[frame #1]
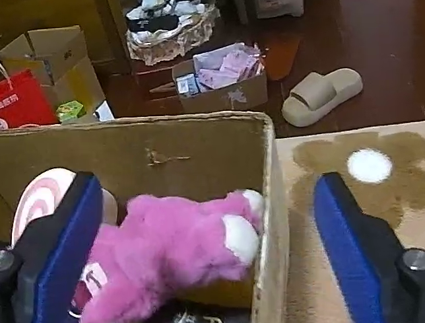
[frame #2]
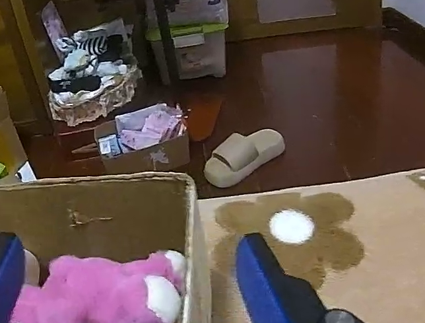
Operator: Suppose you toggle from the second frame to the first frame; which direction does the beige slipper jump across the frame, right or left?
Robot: right
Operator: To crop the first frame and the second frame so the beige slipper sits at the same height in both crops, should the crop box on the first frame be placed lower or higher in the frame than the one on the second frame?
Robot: higher
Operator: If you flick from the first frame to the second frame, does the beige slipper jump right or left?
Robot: left
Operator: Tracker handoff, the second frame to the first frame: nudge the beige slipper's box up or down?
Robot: up
